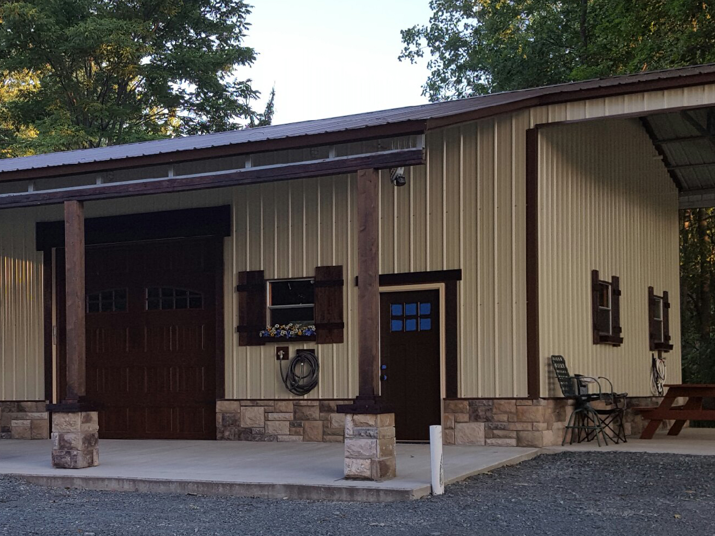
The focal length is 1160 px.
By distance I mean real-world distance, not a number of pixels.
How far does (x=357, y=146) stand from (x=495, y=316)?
226 centimetres

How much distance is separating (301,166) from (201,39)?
19654 millimetres

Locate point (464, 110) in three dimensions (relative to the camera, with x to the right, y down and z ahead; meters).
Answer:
(0.92, -1.38, 10.34)

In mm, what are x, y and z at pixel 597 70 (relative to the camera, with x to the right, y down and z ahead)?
(4315, -3581, 21587)

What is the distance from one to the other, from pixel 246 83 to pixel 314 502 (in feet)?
70.0

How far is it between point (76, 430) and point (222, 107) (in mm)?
18906

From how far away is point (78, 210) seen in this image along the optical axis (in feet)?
33.0

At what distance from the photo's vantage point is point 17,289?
13.8 m

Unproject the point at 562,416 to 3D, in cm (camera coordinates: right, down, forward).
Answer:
(201, 146, 1174)

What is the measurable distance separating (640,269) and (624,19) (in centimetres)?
690

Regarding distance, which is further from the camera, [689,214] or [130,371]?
[689,214]

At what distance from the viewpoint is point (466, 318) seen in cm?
1168

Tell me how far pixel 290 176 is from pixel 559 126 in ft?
11.9

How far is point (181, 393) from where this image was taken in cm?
1301

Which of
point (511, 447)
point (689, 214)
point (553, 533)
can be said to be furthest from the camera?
point (689, 214)

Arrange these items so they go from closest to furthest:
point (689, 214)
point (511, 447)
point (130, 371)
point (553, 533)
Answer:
point (553, 533), point (511, 447), point (130, 371), point (689, 214)

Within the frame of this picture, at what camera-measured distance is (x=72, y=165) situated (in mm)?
10031

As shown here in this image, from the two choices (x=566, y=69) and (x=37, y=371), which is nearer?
(x=37, y=371)

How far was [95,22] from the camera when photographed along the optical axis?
24831mm

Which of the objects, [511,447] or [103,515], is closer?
[103,515]

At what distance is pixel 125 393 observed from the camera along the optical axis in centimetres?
1333

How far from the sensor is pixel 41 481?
9178mm

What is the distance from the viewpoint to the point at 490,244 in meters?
11.6
